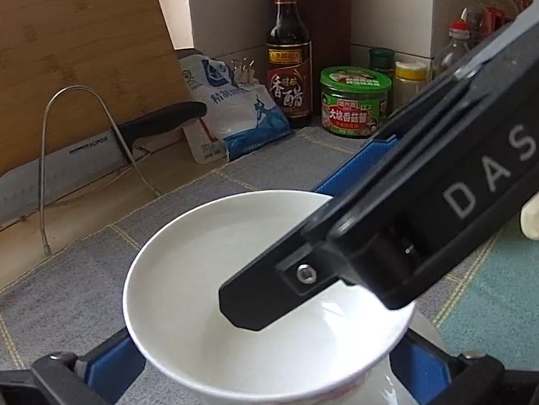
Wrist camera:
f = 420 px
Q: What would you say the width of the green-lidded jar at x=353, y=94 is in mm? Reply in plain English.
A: About 94mm, judging by the image.
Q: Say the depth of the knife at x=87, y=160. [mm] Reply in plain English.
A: Its depth is about 415mm.
